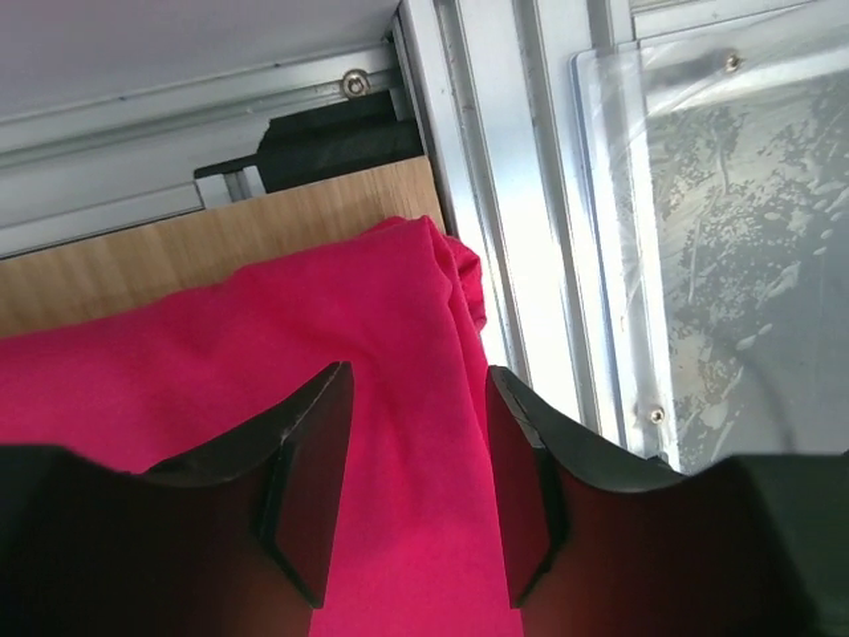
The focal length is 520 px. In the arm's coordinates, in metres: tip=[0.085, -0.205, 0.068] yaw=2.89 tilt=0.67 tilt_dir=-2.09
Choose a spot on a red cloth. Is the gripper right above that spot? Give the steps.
Red cloth: pixel (130, 388)
Spot straight below the gripper: (401, 353)
Gap right in the picture ~ -0.086 m
Gap up in the picture ~ -0.008 m
Picture right, in the arm's axes = (cos(yaw), sin(yaw)) = (cos(2.89), sin(2.89)) = (-0.969, 0.249)
Picture up, in the arm's axes = (-sin(yaw), cos(yaw)) = (-0.249, -0.969)
Move = gap right * picture right + gap up * picture up = -0.086 * (-0.969, 0.249) + (-0.008) * (-0.249, -0.969) = (0.085, -0.014) m
Target = tip + move = (0.085, -0.205) + (0.085, -0.014) = (0.170, -0.219) m
Distance to move = sqrt(0.085**2 + (-0.014)**2) = 0.086 m
Lined up (within 0.02 m)? 0.086 >= 0.02, so no
